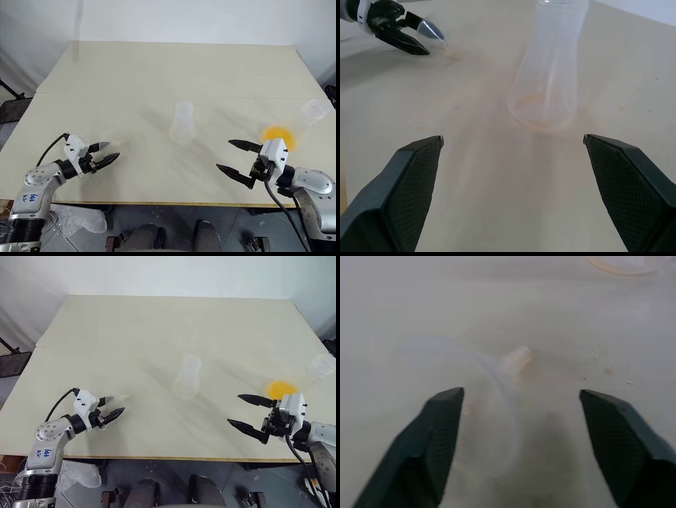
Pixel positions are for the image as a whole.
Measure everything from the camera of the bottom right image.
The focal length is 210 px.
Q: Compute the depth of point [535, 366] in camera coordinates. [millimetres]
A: 139
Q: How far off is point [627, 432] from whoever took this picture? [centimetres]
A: 6.5
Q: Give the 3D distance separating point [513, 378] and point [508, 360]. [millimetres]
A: 16
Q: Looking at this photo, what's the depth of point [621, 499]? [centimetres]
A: 6.8
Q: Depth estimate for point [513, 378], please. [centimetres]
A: 13.0
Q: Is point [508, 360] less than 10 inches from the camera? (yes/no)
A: Yes.
